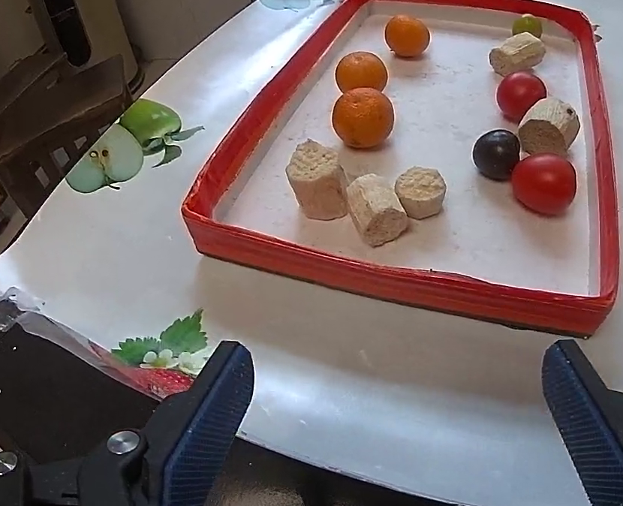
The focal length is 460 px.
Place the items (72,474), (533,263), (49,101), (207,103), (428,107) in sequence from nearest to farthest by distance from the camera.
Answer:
(72,474) < (533,263) < (428,107) < (207,103) < (49,101)

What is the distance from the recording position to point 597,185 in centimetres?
22.3

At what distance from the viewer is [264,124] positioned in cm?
27.9

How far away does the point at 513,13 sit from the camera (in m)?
0.335

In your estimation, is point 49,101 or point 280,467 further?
point 49,101

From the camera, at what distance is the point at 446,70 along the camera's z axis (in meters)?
0.313

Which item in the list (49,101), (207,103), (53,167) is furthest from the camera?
(53,167)

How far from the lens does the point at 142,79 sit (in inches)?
77.91

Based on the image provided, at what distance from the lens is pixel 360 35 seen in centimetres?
36.4

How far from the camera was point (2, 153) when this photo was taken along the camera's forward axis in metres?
0.977

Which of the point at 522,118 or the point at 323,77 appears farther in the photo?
the point at 323,77

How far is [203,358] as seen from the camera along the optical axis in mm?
201

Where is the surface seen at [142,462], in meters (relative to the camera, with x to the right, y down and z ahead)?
(-0.034, 0.040, 0.079)

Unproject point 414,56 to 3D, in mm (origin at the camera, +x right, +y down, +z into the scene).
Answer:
(76, -152, 329)

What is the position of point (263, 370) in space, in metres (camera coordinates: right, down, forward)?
(-0.022, 0.051, 0.196)

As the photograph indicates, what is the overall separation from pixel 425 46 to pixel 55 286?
0.304 m

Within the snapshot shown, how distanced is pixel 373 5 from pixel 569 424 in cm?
39.9

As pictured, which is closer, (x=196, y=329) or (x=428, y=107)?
(x=196, y=329)

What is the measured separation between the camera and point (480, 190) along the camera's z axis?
9.29 inches

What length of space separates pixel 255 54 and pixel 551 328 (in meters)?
0.310

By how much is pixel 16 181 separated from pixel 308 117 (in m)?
1.318

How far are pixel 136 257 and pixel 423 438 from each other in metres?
0.175

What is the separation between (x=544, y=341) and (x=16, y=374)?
0.261 m
